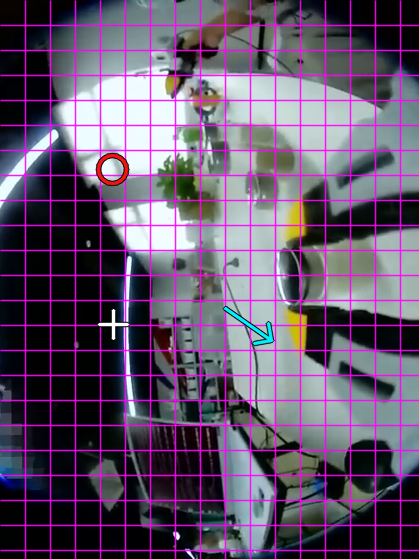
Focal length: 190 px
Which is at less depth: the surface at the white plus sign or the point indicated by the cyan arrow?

point indicated by the cyan arrow

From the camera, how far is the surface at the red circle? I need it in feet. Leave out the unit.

7.5

